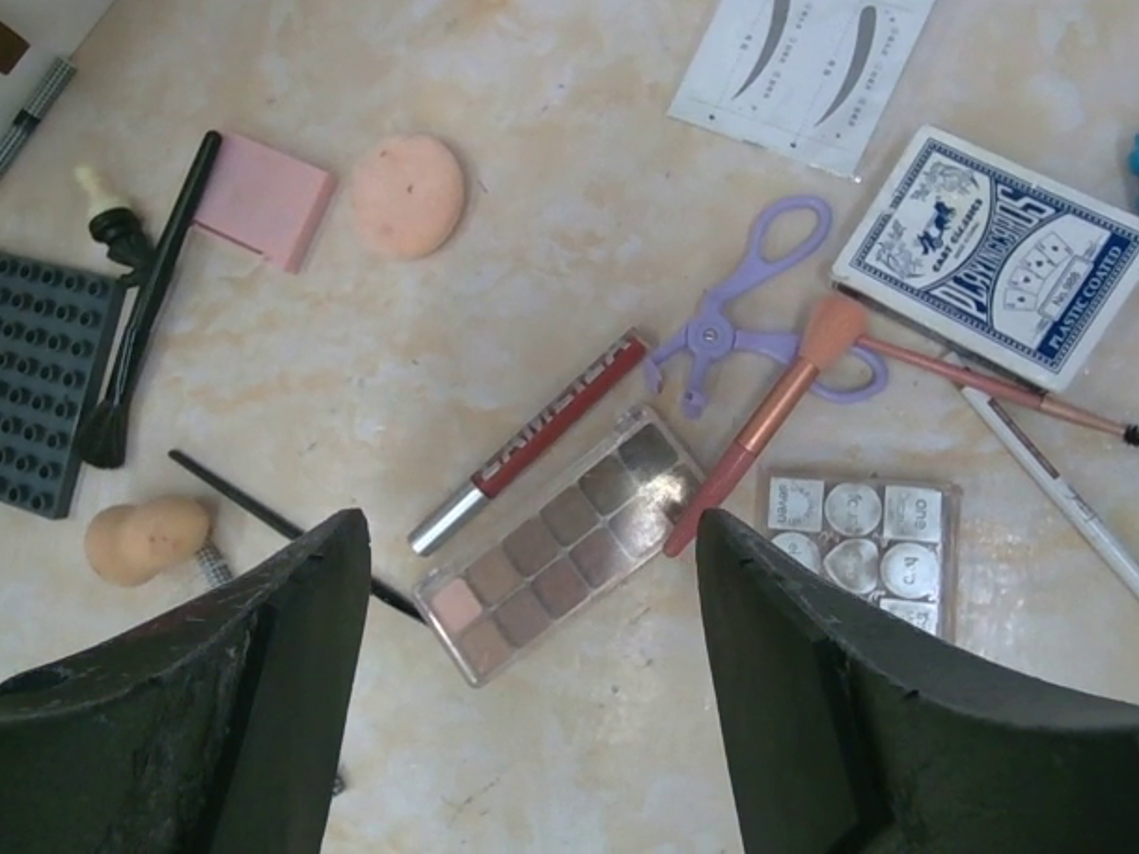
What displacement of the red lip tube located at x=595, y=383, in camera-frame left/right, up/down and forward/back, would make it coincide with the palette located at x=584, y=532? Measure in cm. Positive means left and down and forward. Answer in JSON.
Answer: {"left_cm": 0.4, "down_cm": 6.1, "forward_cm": 0.2}
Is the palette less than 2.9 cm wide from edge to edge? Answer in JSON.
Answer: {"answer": false}
